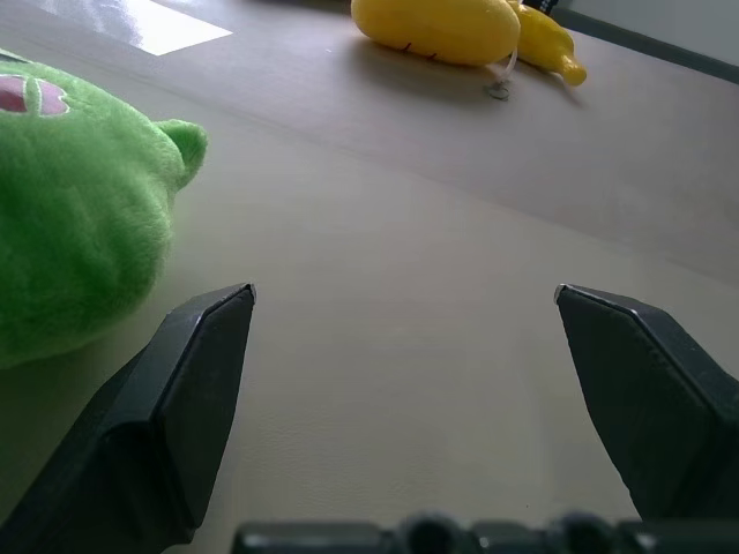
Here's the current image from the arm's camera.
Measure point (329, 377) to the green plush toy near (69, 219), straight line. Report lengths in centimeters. 7
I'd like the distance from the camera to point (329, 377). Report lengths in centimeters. 12
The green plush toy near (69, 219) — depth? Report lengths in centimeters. 10
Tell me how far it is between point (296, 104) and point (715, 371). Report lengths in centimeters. 22
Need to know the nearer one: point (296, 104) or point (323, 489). point (323, 489)
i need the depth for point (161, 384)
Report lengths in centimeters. 6
